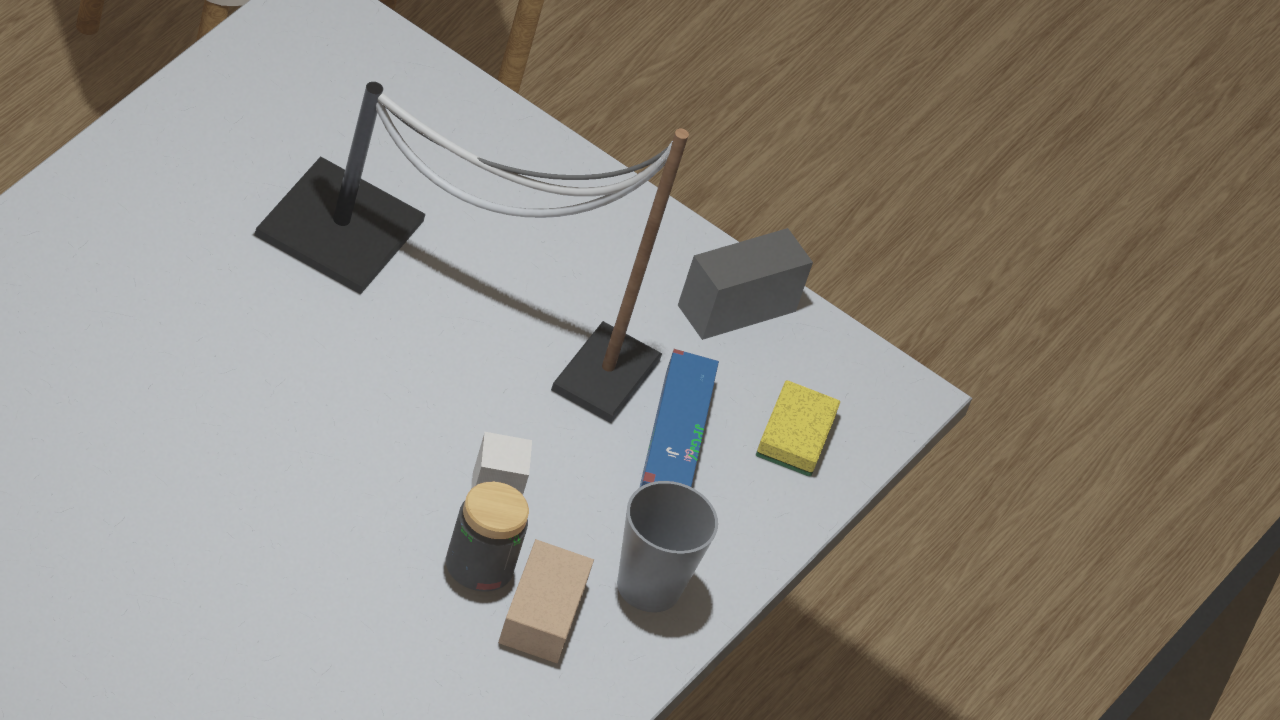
**how far the sponge seen at <798, 428> from the cup seen at <663, 543>
Measure in m. Roughly is fine. Number only.**
0.2

**Estimate the camera's range to the cup seen at <663, 543>. Measure in m. Roughly is fine. Number only.**
5.0

**How long would a straight line from the jar seen at <488, 536> to point <29, 656> be? Measure in m. Roughly is fine. Number only.**
0.4

**Please report the distance between the lens and the box seen at <680, 419>. Measure in m. Roughly is fine. Number only.**
5.1

**What is the distance between the box seen at <680, 419> and point <408, 363>, measured point to point? Measure in m. Roughly is fine. Number only.**
0.3

**Let me check the distance from point <847, 346> to point <648, 551>. Measure in m. Roughly is fine. Number only.**
0.5

**Camera distance of the sponge seen at <798, 428>? Measure in m. Roughly is fine. Number only.**
5.1

**How far away does the jar seen at <488, 536> sit from the point where this was shot? Measure in m. Roughly is fine. Number only.**
4.9

